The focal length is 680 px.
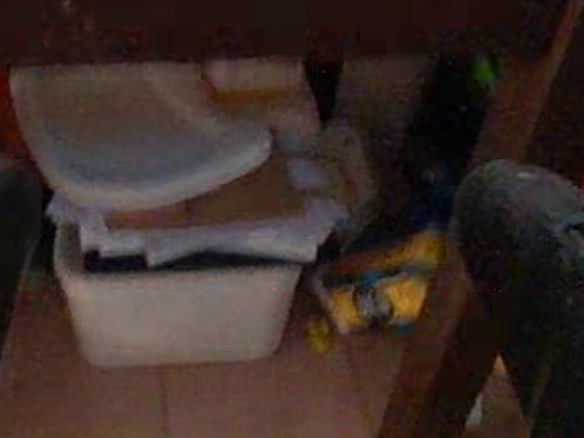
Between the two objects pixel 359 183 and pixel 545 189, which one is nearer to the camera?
pixel 545 189

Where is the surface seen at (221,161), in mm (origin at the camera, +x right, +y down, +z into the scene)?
(-89, -71, 835)

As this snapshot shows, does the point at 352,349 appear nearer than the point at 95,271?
No

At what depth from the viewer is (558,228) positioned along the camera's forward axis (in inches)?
3.33

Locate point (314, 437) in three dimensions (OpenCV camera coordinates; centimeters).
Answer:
(2.6, 28.3, 91.8)

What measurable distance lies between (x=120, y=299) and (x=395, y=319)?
38.9 cm

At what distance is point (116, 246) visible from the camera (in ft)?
2.599

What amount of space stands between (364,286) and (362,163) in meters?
0.172

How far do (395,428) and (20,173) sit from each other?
0.800 m

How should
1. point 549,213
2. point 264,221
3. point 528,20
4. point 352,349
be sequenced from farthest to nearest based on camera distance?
1. point 352,349
2. point 264,221
3. point 528,20
4. point 549,213

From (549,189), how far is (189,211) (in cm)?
74.2

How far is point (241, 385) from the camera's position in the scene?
3.117ft

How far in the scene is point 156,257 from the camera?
2.679 feet

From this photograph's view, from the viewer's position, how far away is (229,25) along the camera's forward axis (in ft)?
1.262

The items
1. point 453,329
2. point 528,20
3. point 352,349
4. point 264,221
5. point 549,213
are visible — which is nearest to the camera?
point 549,213

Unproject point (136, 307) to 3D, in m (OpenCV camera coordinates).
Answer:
(-0.203, 0.116, 0.877)

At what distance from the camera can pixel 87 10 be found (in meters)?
0.355

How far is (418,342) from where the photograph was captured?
0.736m

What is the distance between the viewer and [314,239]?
34.20 inches

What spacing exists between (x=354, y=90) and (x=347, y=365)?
40.5 cm

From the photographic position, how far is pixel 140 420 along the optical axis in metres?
0.893

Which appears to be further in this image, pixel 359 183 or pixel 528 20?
pixel 359 183

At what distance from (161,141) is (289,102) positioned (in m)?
0.200
